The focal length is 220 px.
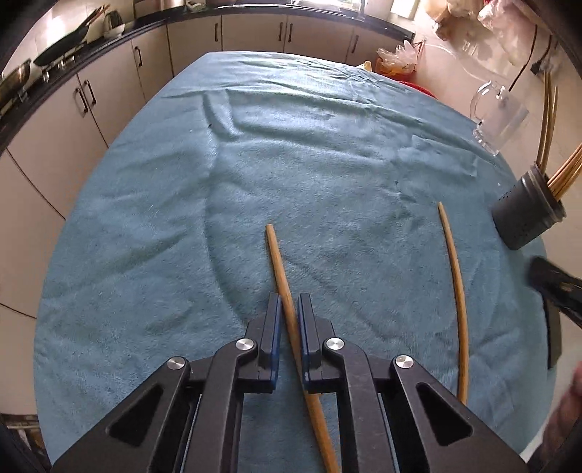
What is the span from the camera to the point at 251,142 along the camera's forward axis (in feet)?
0.616

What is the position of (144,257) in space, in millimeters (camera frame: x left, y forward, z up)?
(98, 128, -10)

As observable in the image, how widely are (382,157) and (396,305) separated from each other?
0.489 ft

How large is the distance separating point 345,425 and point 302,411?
0.236 feet

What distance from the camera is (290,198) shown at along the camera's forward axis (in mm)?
164

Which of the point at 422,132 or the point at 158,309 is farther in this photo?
the point at 422,132

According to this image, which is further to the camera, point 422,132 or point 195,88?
point 422,132

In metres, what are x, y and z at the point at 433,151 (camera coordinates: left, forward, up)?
(-0.191, 0.234, 0.120)

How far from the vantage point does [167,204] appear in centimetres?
14.8

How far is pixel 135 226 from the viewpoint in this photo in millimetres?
137

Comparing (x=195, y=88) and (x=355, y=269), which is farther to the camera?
(x=195, y=88)

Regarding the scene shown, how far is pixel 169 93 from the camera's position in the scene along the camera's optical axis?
22.4cm

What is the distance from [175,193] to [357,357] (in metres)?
0.160

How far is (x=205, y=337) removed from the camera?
0.114 metres

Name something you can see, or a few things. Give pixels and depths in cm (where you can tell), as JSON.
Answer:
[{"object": "handle", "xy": [474, 103]}, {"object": "long tan wooden chopstick", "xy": [278, 262], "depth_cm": 13.8}, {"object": "rumpled blue terry cloth", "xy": [291, 153], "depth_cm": 18.7}]

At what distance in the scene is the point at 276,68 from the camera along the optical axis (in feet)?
0.934

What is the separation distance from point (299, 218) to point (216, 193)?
0.209 feet

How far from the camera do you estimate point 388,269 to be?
0.490ft
